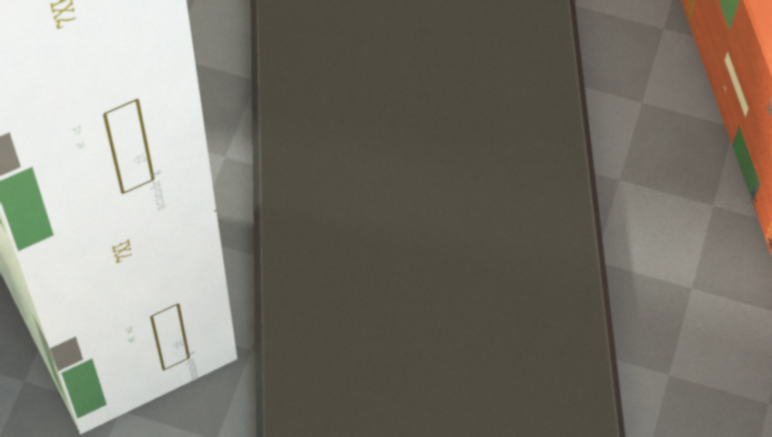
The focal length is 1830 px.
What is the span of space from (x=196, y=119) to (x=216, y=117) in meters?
0.117

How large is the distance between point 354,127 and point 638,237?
2.69 inches

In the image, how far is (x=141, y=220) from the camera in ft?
1.061

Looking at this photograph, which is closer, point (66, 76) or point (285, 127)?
point (66, 76)

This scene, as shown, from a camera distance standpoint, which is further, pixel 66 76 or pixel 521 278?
pixel 521 278

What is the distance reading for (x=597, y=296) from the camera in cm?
39.2

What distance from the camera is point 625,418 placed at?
1.271 ft

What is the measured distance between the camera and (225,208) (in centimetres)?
41.0

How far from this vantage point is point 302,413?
14.88 inches

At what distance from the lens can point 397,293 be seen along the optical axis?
1.285ft

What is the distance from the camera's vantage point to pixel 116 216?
318 millimetres

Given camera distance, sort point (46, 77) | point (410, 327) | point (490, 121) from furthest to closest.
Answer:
point (490, 121) → point (410, 327) → point (46, 77)

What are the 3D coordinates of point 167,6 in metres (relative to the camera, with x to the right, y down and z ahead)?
(-0.033, -0.032, 0.275)

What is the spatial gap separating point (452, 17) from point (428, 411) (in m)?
0.099

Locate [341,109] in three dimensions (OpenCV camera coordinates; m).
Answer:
(-0.010, -0.025, 0.414)

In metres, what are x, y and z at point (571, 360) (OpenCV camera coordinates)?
(0.039, 0.030, 0.385)

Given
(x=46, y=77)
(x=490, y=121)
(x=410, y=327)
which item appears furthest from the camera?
(x=490, y=121)

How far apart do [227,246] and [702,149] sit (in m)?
0.111

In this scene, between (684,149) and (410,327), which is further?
(684,149)

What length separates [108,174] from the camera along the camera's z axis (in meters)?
0.305

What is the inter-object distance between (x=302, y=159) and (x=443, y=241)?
0.037 metres

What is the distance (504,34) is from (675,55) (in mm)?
42

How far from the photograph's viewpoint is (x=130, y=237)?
1.070 feet
